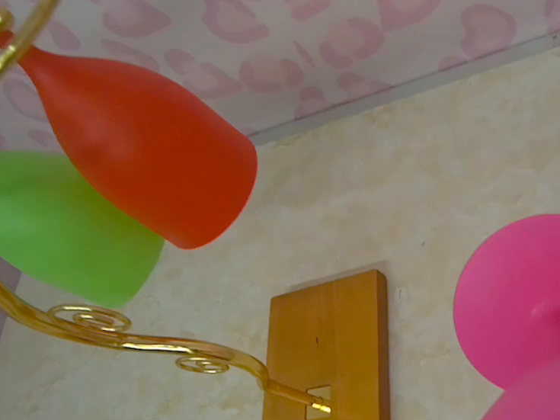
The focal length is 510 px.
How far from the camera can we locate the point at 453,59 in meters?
0.550

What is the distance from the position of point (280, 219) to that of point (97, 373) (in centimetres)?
28.7

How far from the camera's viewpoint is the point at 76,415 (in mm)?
663

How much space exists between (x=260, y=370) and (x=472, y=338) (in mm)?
193

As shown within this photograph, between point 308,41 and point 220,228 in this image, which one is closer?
point 220,228

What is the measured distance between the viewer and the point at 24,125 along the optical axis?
812mm

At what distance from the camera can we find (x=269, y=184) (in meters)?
0.631

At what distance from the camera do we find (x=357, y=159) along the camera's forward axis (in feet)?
1.833

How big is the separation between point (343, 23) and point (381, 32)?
3.9 centimetres

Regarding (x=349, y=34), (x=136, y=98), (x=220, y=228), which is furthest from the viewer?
(x=349, y=34)

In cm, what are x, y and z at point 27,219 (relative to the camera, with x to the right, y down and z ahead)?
(-14.0, 0.9, 35.3)

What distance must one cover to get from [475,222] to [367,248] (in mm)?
112

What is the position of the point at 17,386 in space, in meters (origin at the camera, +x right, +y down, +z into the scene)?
(-0.332, 0.224, 0.768)

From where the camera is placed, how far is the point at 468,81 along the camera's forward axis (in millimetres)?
510

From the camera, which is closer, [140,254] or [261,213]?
[140,254]

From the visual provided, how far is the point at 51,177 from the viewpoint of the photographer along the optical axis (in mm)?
360

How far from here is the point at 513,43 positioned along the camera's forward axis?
1.686ft

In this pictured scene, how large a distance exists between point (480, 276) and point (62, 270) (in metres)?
0.270

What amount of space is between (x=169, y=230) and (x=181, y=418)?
284mm

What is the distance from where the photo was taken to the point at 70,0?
616 mm

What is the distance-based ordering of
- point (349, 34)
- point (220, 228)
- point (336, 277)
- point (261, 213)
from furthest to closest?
point (261, 213)
point (349, 34)
point (336, 277)
point (220, 228)

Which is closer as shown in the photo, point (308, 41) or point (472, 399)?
point (472, 399)

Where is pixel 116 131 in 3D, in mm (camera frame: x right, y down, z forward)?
(-80, -35, 310)
